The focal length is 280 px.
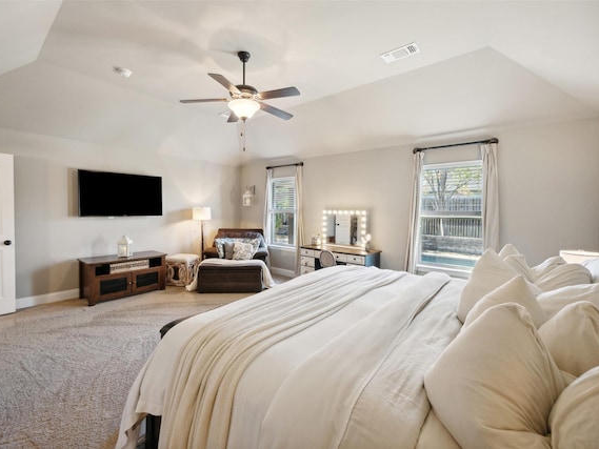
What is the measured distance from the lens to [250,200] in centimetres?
655

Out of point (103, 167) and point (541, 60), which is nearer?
point (541, 60)

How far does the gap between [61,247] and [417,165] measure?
564cm

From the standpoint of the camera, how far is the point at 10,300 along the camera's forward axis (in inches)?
148

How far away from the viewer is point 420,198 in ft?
13.9

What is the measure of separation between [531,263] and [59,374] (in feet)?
17.0

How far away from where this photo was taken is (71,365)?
255cm

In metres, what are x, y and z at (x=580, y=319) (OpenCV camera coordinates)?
(0.97, 0.33, 0.93)

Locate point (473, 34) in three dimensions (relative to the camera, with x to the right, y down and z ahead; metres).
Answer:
(1.54, -1.69, 2.43)

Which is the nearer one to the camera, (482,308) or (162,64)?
(482,308)

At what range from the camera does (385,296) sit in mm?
2041

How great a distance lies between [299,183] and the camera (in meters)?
5.74

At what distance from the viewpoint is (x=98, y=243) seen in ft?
15.6

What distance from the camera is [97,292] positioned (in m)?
4.17

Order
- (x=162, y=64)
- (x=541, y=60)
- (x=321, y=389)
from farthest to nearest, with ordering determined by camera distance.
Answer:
(x=162, y=64) > (x=541, y=60) > (x=321, y=389)

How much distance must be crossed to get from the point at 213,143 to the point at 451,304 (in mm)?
5176

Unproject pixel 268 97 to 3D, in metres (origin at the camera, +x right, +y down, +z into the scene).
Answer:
(-0.28, -1.19, 2.59)

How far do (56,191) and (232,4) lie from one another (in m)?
4.03

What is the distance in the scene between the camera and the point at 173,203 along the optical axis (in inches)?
223

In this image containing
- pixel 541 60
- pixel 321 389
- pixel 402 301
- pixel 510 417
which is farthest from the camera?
pixel 541 60

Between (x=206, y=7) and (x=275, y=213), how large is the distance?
4.40 m

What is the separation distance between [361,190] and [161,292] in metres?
3.87

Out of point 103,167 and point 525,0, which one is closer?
point 525,0
